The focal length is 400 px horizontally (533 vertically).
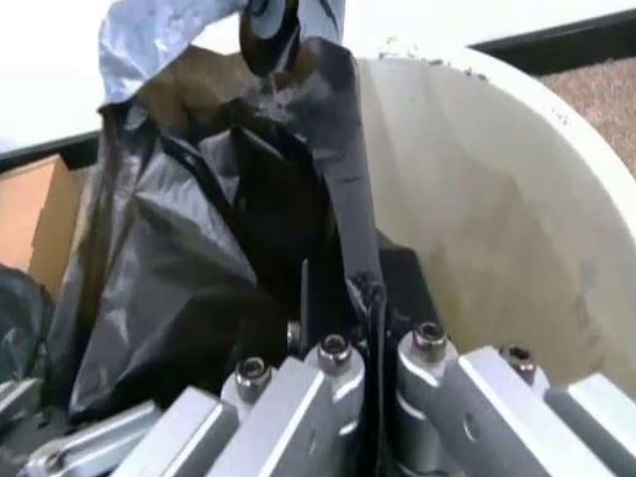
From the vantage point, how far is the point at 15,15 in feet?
1.67

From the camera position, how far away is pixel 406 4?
1.566ft

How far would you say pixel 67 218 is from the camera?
0.61 m

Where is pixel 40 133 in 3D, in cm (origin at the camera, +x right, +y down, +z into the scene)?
(-47.6, -13.4, 66.9)

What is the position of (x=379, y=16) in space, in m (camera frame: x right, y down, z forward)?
(0.074, -0.203, 0.490)

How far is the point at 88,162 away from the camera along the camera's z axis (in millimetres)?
680

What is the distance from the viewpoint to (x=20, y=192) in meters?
0.60

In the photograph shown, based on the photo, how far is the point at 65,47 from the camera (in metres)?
0.54

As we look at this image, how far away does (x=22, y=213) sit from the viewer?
580 mm

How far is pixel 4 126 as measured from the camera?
0.66 metres

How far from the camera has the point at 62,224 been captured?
60.5 cm

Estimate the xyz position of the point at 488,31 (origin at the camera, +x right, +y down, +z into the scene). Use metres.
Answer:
(0.209, -0.191, 0.495)
